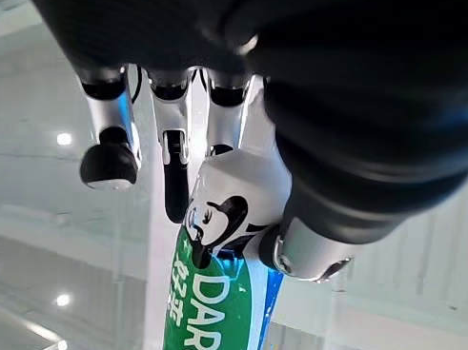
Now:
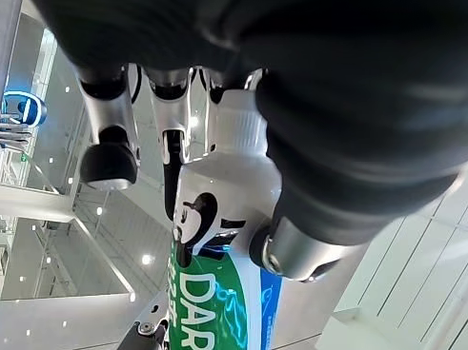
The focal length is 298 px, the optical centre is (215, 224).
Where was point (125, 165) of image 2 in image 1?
on the gripper
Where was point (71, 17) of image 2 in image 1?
on the gripper
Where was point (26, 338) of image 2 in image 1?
out of view
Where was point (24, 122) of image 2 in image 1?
out of view
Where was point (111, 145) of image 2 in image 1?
on the gripper
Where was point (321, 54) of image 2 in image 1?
on the gripper
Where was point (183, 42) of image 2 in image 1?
on the gripper
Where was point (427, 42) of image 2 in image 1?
on the gripper
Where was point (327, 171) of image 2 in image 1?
on the gripper
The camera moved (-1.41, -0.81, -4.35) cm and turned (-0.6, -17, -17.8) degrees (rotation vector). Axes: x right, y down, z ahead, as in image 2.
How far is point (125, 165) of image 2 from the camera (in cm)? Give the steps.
Same point in image 1: it moves with the camera, so can't triangulate
Depth by eye: about 12.6 cm
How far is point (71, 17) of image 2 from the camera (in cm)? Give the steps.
Same point in image 1: it moves with the camera, so can't triangulate
Depth by eye: about 6.6 cm
